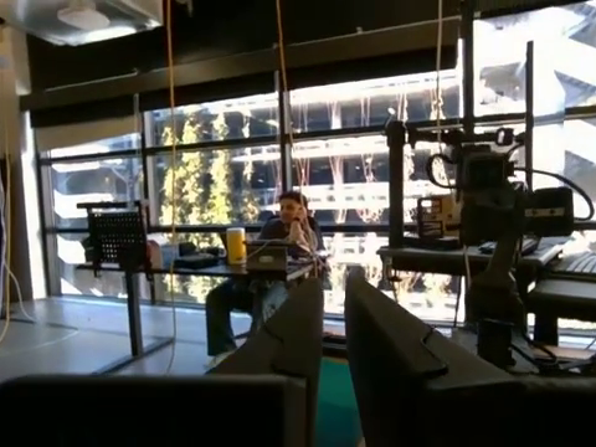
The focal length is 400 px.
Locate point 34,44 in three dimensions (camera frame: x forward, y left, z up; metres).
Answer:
(4.171, 2.747, 1.867)

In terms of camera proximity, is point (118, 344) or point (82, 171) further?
point (82, 171)

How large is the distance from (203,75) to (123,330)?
235.0cm

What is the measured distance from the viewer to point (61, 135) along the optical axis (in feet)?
13.684

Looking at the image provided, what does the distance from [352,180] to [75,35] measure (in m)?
2.731

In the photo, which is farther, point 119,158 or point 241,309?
point 119,158

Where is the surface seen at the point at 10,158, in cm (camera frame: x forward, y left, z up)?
(416.1, 299.2, 67.7)

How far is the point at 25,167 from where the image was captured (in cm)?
424.8

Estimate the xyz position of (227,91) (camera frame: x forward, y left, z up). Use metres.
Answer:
(3.505, 0.610, 1.148)

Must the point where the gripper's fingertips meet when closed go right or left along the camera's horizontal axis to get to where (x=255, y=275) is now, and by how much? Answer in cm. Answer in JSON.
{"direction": "left", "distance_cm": 23.8}

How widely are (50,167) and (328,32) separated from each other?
126.60 inches

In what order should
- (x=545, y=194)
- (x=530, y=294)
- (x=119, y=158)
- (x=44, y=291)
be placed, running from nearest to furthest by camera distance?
(x=545, y=194)
(x=530, y=294)
(x=119, y=158)
(x=44, y=291)

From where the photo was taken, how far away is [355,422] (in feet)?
1.648

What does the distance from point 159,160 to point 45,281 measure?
1.998 metres

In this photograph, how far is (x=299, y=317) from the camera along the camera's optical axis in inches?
3.07

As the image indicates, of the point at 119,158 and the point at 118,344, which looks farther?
the point at 119,158

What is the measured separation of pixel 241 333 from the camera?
9.513 ft

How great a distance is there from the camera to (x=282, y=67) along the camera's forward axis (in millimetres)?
3257

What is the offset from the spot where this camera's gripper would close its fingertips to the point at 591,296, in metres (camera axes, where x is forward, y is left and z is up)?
(0.795, -0.660, -0.146)

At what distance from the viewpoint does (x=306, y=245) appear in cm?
239.4

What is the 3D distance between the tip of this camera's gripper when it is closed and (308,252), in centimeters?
227.0

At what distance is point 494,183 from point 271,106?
3.030 meters

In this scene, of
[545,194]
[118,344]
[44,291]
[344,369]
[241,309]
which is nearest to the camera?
[545,194]

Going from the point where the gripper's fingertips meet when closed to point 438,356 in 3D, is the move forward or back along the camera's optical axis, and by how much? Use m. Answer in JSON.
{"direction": "back", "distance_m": 0.047}

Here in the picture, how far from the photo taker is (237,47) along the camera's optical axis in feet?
11.142

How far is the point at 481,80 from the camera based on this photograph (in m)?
2.915

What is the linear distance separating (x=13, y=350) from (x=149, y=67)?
268.3 centimetres
